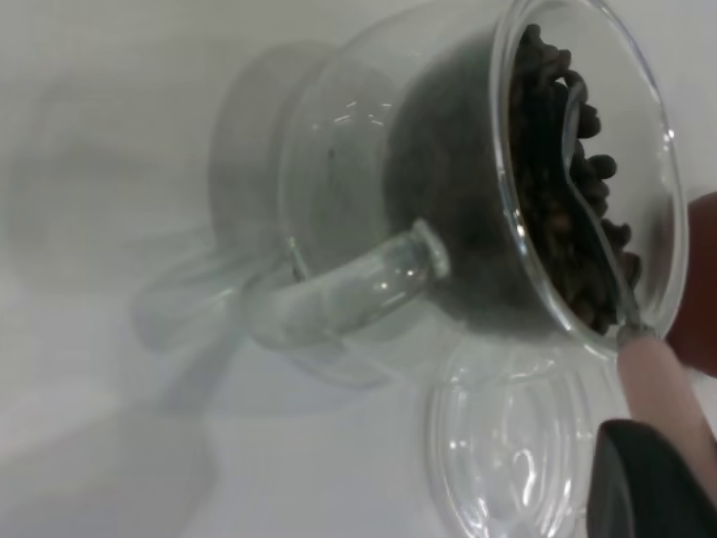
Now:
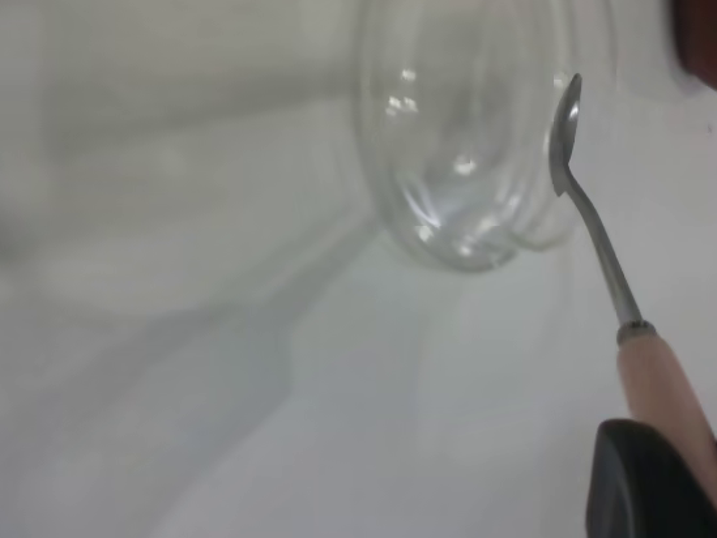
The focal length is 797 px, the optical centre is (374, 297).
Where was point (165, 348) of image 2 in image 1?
out of view
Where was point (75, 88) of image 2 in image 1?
[251, 510]
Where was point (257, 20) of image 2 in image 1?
[355, 432]
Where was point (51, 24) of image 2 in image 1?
[237, 475]
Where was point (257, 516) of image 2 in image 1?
out of view
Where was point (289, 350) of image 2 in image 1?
out of view
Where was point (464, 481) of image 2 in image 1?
out of view
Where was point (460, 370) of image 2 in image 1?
out of view
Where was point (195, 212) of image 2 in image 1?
out of view
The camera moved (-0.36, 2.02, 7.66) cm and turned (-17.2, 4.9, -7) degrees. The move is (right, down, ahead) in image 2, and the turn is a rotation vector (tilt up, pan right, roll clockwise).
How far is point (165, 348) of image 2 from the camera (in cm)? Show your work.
Match in image 1: out of view, so can't triangulate
Depth ≈ 15.0 cm
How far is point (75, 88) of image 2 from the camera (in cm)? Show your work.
Match in image 1: (251, 510)
Lens distortion: small
With the camera's turn undone = (251, 510) rotated by (17.2, -4.9, 7) degrees = (174, 247)
Parallax in y = 247 − 88 = 159 px
Pixels from centre = 247 − 297 = -50 px
Depth = (focal length × move down − pixels from centre × move ahead) ÷ parallax = (797 × 2.02 − (-50) × 7.66) ÷ 159 = (1609.94 − (-383)) ÷ 159 = 1992.94 ÷ 159 = 12.5 cm
